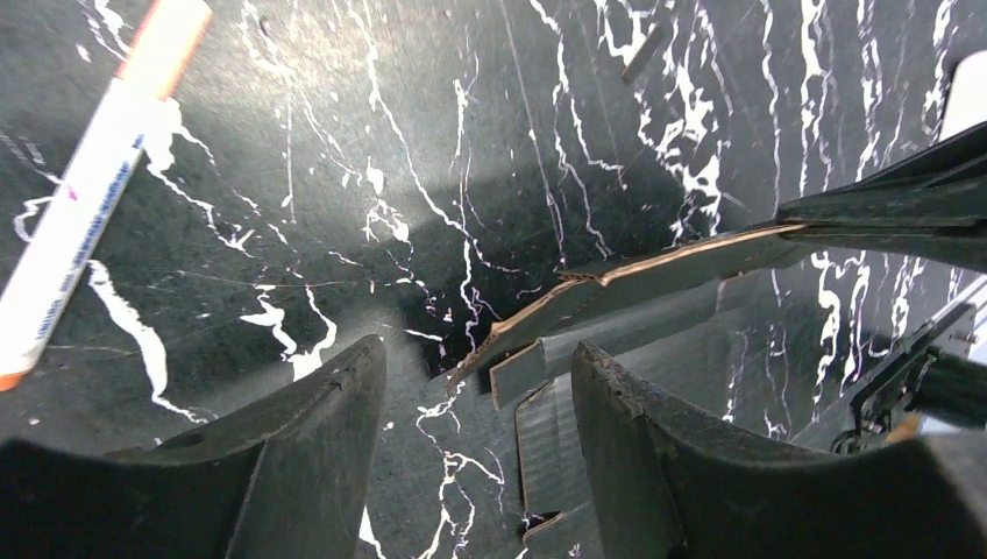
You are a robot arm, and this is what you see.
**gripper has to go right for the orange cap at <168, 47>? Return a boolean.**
false

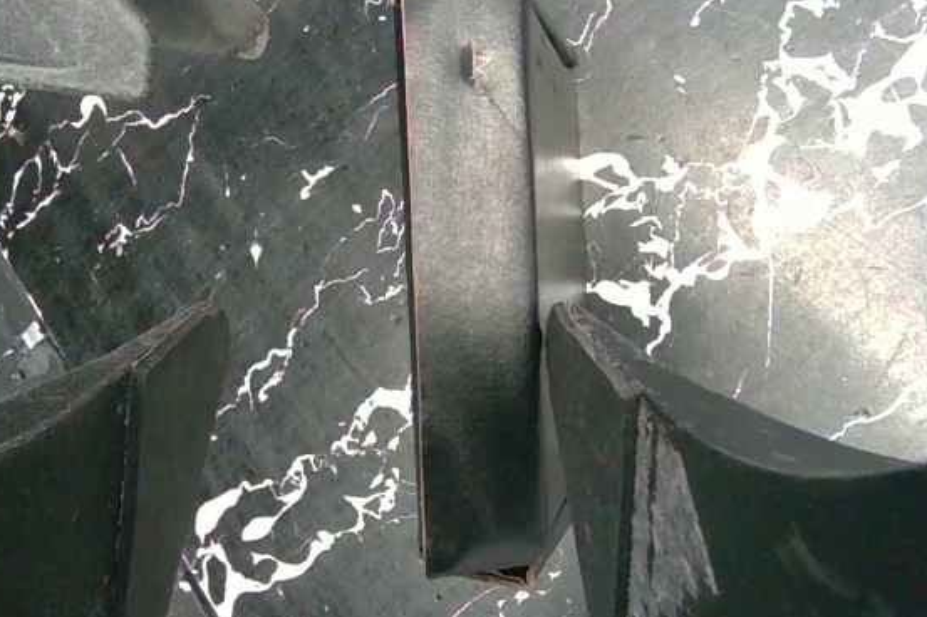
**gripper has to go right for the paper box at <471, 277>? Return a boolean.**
true

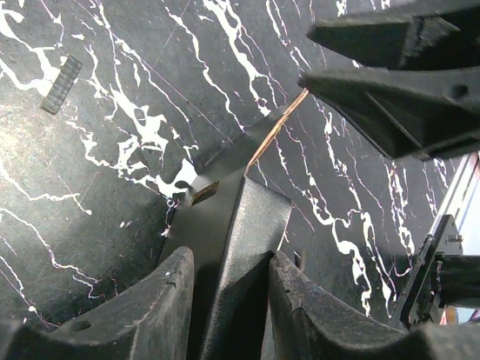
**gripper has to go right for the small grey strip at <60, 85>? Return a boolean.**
false

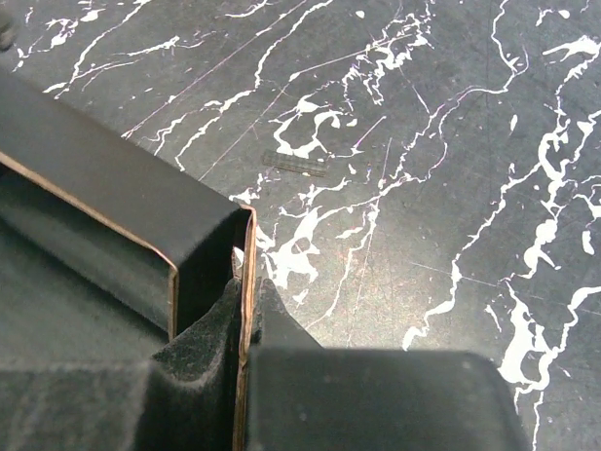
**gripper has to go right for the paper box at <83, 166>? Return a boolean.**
false

